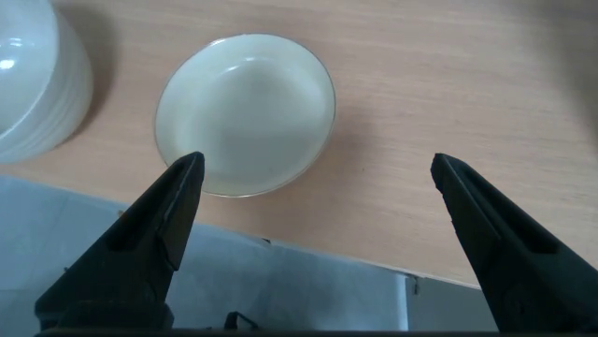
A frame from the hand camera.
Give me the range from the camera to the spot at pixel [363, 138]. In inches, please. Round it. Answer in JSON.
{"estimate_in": 10}
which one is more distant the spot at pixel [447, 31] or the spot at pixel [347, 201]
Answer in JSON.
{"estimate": "spot at pixel [447, 31]"}
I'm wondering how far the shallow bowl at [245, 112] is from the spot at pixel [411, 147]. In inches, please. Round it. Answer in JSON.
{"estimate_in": 6}
